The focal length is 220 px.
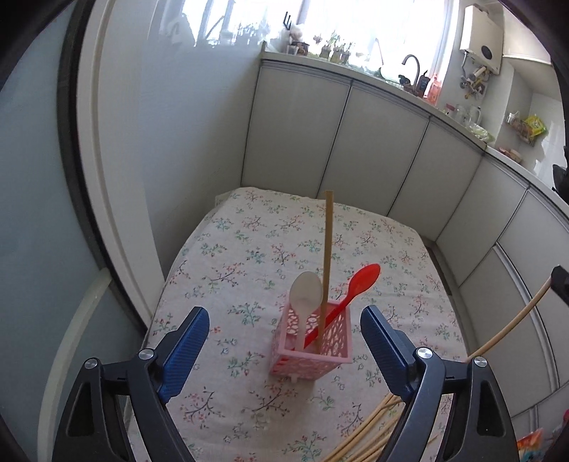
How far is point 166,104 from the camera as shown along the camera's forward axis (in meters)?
0.318

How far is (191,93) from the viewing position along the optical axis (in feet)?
1.255

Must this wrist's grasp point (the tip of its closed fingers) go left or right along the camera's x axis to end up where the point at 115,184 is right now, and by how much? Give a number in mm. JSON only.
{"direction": "left", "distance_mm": 155}

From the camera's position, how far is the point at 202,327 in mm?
102

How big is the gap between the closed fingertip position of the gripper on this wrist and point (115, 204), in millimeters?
179

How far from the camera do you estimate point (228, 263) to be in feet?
1.286

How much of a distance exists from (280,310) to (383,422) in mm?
249

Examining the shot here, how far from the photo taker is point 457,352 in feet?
1.061

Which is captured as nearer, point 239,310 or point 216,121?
point 239,310

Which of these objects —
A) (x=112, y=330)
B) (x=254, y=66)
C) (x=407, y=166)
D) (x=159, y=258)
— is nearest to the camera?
(x=112, y=330)

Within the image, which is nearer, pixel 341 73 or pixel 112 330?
pixel 112 330

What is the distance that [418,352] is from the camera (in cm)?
6.9

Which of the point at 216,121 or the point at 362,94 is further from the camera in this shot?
the point at 362,94

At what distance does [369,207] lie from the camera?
1093mm

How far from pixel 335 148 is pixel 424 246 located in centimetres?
60.4

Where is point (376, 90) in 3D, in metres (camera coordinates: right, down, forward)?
(0.393, -0.693, 0.706)

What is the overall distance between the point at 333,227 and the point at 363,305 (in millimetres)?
230

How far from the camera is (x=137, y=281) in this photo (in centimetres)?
22.1

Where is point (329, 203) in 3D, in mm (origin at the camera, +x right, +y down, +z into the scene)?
(43, -46, 211)

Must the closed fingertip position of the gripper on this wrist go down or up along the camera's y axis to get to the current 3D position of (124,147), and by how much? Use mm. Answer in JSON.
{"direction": "up", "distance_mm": 129}

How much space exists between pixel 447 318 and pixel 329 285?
0.312 meters

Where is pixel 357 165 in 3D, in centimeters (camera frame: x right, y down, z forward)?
(34.1, -40.4, 95.7)

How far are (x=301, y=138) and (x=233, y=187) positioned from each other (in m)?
0.397

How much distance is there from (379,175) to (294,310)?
3.158 feet

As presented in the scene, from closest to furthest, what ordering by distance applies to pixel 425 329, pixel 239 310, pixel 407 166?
pixel 239 310 < pixel 425 329 < pixel 407 166

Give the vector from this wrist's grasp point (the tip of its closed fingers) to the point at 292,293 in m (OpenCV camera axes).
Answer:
(0.007, 0.012, 0.098)

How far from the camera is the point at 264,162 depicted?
1.020 metres
